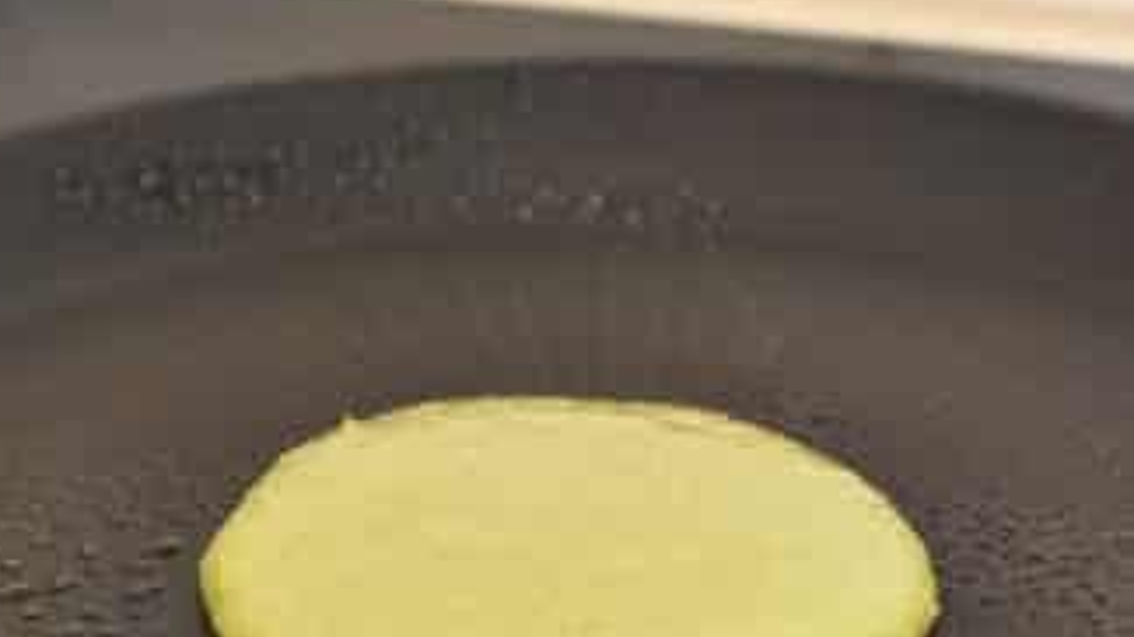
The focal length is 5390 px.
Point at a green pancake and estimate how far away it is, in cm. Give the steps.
Position in the image: (565, 582)
Edges: (201, 575), (936, 589)
Size in the image = sqrt((936 - 201)^2 + (589 - 575)^2) = 735 px
Real size ≈ 10.5 cm
Distance from the camera = focal length * real size / size in the image = 5390 * 10.5 / 735 = 77.0 cm
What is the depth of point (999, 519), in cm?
79.6
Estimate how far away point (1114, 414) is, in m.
0.820
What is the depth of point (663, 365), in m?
0.841
